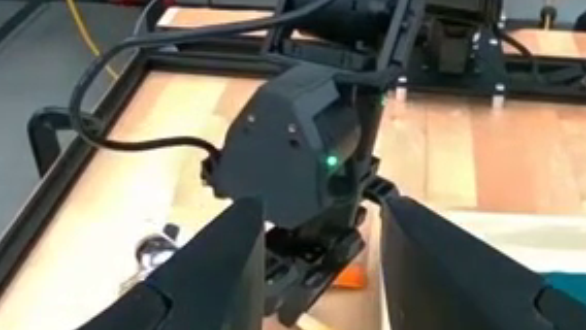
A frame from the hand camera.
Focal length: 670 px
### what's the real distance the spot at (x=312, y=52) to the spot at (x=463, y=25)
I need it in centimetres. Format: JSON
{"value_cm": 39.3}

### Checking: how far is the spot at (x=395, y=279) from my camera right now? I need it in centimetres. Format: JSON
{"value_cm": 9.3}

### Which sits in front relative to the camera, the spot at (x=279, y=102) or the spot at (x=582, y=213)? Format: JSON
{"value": "spot at (x=279, y=102)"}

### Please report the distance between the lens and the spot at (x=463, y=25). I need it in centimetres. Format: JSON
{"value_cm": 74.1}

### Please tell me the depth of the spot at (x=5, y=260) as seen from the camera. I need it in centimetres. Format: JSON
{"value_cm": 56.5}

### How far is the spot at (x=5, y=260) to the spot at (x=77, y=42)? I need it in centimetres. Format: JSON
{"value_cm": 232.7}

